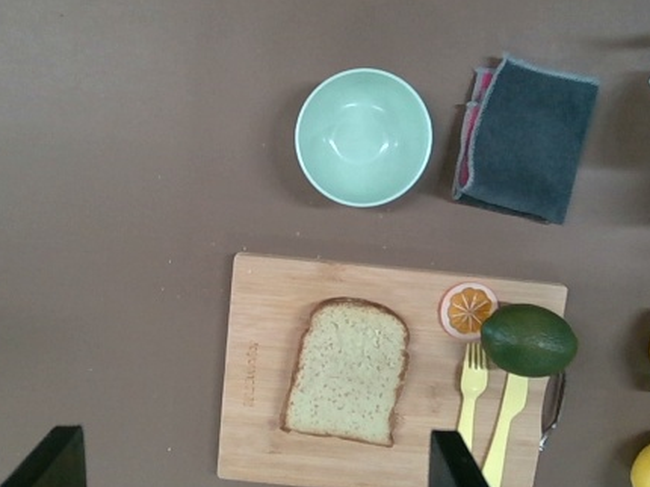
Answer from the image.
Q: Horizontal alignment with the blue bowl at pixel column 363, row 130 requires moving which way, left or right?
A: right
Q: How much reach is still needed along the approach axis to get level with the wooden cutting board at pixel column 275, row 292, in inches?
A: 16.1
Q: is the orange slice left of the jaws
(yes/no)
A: no
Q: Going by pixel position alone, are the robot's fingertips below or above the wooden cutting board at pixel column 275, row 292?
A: below
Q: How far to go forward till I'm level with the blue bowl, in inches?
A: 15.8
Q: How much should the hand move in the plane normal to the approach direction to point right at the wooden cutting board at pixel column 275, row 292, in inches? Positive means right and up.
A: (-0.4, -1.9)
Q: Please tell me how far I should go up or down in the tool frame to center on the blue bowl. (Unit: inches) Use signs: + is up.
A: 4.3
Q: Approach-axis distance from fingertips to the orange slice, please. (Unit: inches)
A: 15.8
